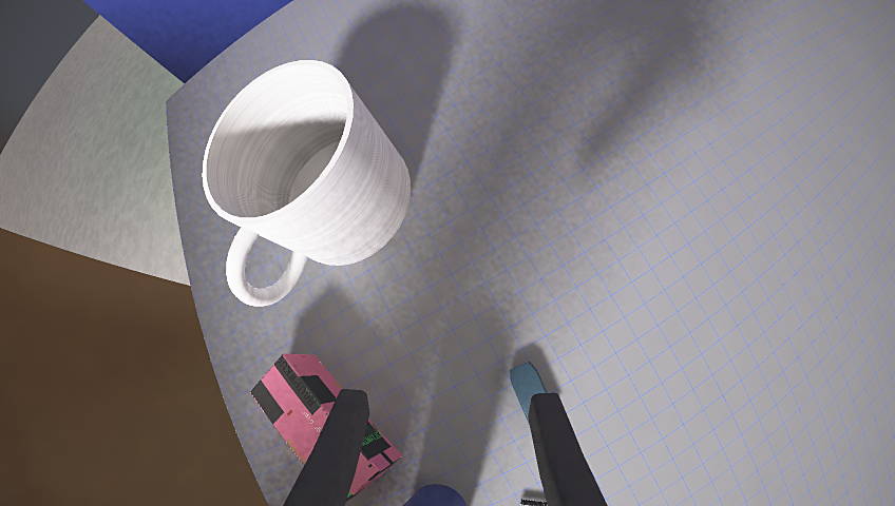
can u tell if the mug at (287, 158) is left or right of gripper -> Left
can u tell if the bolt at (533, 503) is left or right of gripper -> Right
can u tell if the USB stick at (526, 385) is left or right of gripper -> Right
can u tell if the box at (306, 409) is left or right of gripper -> Left
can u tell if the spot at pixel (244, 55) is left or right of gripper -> Left
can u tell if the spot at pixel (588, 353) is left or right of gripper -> Right
